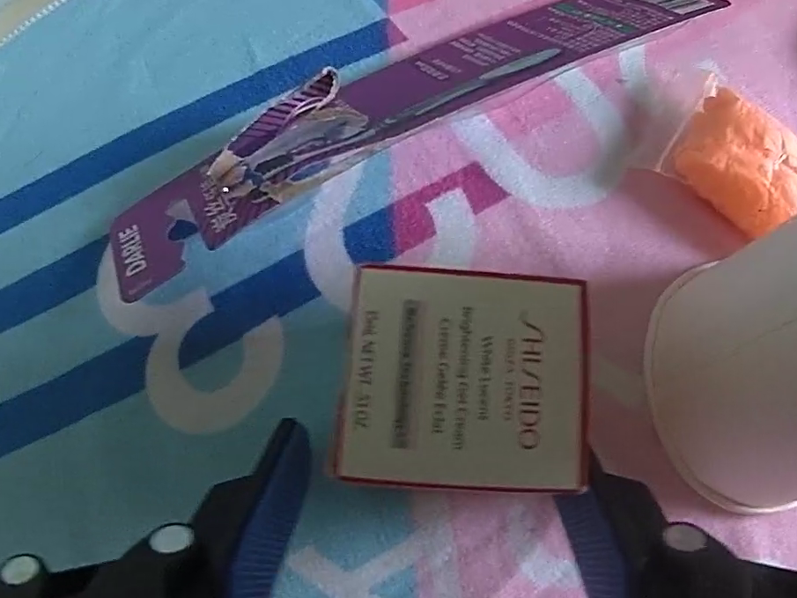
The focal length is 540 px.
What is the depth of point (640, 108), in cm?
16.2
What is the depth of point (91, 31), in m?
0.175
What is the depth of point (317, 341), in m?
0.136
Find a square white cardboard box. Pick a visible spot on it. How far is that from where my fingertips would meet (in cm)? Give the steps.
Where the fingertips would meet: pixel (427, 449), depth ≈ 13.1 cm
Square white cardboard box: pixel (467, 392), depth ≈ 9.2 cm
Forward = object depth - fingertip depth = 9.2 - 13.1 = -3.9 cm
Right of the fingertips ≈ 0.7 cm
Down from the fingertips ≈ -2.0 cm
Total distance = √(forward² + right² + down²) = √((-3.9)² + 0.7² + (-2.0)²) = 4.4 cm
